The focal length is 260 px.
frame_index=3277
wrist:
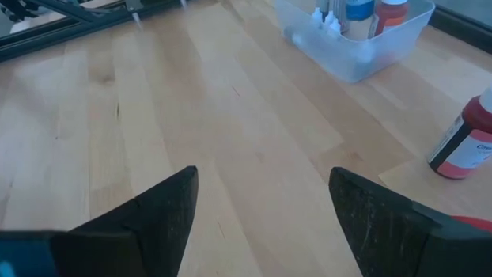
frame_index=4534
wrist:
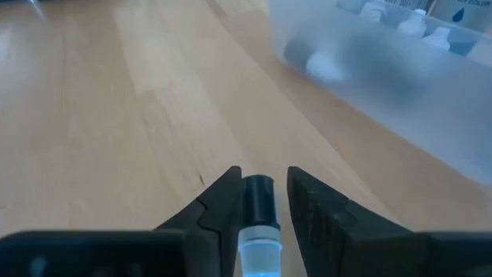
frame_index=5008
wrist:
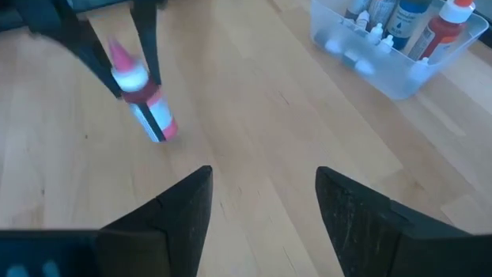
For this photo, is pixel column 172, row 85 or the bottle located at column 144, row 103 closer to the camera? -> The bottle located at column 144, row 103.
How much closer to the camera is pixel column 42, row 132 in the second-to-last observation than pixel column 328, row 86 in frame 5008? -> 0.187 metres.
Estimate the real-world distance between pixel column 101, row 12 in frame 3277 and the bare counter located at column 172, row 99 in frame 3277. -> 0.333 metres.
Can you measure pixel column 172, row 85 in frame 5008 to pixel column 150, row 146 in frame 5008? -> 0.101 metres.
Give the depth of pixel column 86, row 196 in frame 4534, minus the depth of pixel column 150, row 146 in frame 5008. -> -0.175 metres.
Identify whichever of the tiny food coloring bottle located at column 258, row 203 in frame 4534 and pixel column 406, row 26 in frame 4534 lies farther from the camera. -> Pixel column 406, row 26 in frame 4534.
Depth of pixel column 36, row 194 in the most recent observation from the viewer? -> 0.276 metres.
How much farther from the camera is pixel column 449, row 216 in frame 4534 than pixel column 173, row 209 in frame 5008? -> 0.053 metres.
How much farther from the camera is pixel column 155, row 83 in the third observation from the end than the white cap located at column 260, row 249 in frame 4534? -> 0.307 metres.
